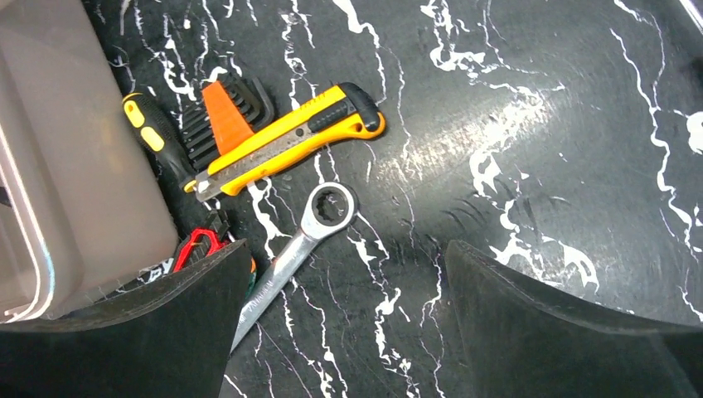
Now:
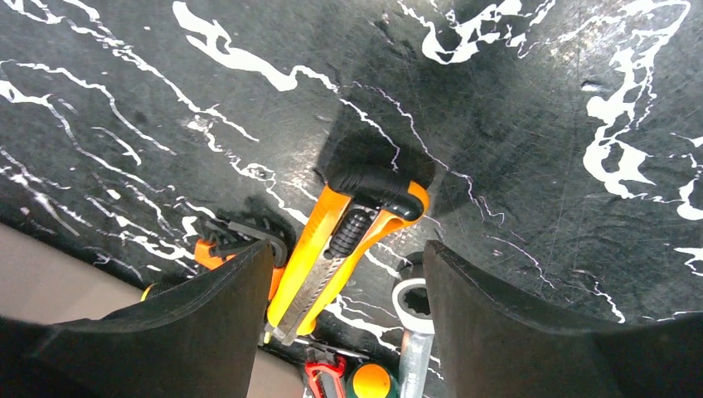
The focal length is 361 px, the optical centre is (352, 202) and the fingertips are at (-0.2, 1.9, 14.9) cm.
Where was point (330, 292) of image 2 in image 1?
[273, 164]
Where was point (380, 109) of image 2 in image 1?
[392, 70]
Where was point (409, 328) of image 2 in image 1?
[302, 228]
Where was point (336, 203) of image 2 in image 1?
[332, 95]
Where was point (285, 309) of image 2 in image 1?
[229, 163]
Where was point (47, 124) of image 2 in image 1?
out of view
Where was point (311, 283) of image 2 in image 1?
[268, 150]
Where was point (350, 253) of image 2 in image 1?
[315, 133]
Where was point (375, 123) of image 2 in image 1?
[383, 76]
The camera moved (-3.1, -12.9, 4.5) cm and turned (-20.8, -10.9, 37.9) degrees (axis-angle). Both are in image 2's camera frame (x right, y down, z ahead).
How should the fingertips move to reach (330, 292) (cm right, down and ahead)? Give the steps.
Same point in image 1: (273, 164)
Lens distortion: small
Corrected for the turn = (273, 164) rotated by (20.8, 10.9, -37.9) degrees = (285, 73)
Parallax in y = 73 - 292 = -219 px
Pixels from centre = 73 - 202 = -129 px
Depth = (focal length * move down - pixels from centre * move ahead) / parallax = (361 * (-12.9) - (-129) * 4.5) / (-219) = (-4656.9 - (-580.5)) / (-219) = -4076.4 / (-219) = 18.6 cm
Right of the camera = (x - centre x) * depth / focal length = (330 - 352) * 18.6 / 361 = -1.1 cm
Down from the camera = (y - centre y) * depth / focal length = (292 - 202) * 18.6 / 361 = 4.6 cm
Offset = (right, down, depth) - fingertips = (-1.1, 4.6, 18.6) - (-0.2, 1.9, 14.9) = (-0.9, 2.7, 3.7) cm
Between the fingers? no
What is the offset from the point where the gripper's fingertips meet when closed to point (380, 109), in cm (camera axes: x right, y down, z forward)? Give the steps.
Same point in image 1: (392, 70)
Lens distortion: small
Corrected for the turn = (392, 70) rotated by (20.8, 10.9, -37.9) degrees = (312, -125)
Parallax in y = -125 - 109 = -234 px
Pixels from centre = -125 - 202 = -327 px
Depth = (focal length * move down - pixels from centre * move ahead) / parallax = (361 * (-12.9) - (-327) * 4.5) / (-234) = (-4656.9 - (-1471.5)) / (-234) = -3185.4 / (-234) = 13.6 cm
Right of the camera = (x - centre x) * depth / focal length = (380 - 352) * 13.6 / 361 = 1.1 cm
Down from the camera = (y - centre y) * depth / focal length = (109 - 202) * 13.6 / 361 = -3.5 cm
Offset = (right, down, depth) - fingertips = (1.1, -3.5, 13.6) - (-0.2, 1.9, 14.9) = (1.3, -5.4, -1.3) cm
Between the fingers? no
